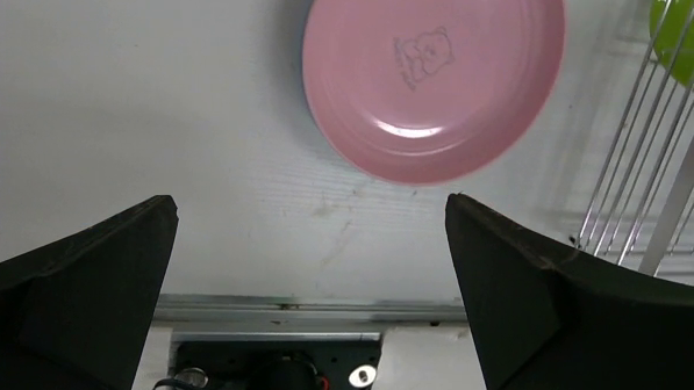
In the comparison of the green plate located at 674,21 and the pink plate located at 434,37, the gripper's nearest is the pink plate.
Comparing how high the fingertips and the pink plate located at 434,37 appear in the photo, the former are lower.
